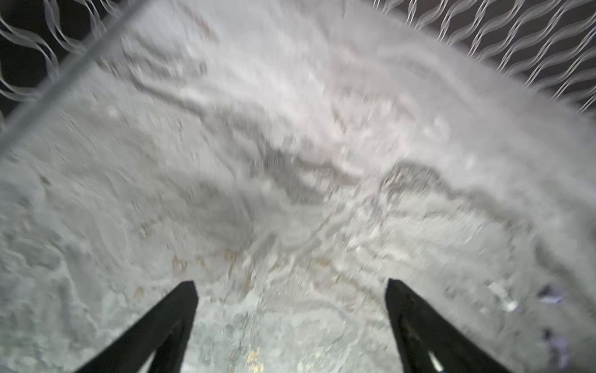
1. Along the viewing direction, how far away is the spot at pixel (148, 324) in mm?
Roughly 69mm.
2. Quick one: depth of the spot at pixel (141, 231) in mm?
Roughly 193mm.
3. Depth of the spot at pixel (155, 288) from the viewer in mm?
Roughly 181mm.
4. Which has the larger distance to the camera, the spot at pixel (496, 117) or the spot at pixel (533, 206)?
The spot at pixel (496, 117).
5. depth check: the spot at pixel (533, 278) vs the spot at pixel (389, 32), which is farther
The spot at pixel (389, 32).
6. If you stretched a string from the spot at pixel (533, 278) straight to the spot at pixel (496, 117), how long would it be in mm?
Roughly 260mm.
